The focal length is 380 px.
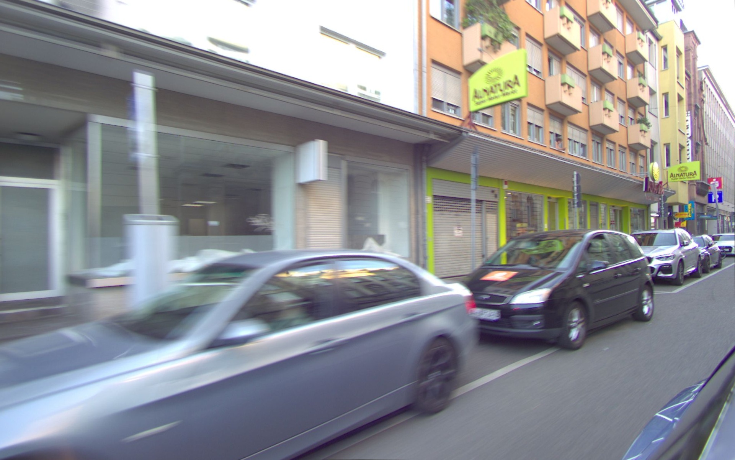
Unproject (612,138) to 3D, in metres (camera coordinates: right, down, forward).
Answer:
(14.29, -4.81, 21.74)

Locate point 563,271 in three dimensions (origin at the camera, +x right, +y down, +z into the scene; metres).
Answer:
(2.74, 0.60, 5.19)

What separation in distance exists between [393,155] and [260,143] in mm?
3854

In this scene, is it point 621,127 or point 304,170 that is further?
point 621,127

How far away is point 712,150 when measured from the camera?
4402 centimetres

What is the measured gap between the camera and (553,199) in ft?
59.3

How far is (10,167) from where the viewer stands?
737 centimetres

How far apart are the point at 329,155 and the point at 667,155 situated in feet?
103

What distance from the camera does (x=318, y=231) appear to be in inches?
344

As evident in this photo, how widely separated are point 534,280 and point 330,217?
5.06 meters

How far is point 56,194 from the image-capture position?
7700 millimetres

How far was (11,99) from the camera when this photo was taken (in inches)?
212

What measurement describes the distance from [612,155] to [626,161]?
2817mm

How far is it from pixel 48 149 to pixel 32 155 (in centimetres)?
29

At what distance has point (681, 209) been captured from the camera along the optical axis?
33312mm

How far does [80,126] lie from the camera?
253 inches

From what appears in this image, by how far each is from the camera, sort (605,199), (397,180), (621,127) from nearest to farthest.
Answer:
(397,180) → (605,199) → (621,127)

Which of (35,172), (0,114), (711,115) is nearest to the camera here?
(0,114)

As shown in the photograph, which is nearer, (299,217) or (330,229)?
(299,217)

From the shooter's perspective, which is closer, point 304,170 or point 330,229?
point 304,170

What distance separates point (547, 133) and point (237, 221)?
15.0 meters

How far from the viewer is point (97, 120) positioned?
6.05 metres

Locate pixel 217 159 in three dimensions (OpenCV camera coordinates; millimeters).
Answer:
(-3536, -1549, 9259)
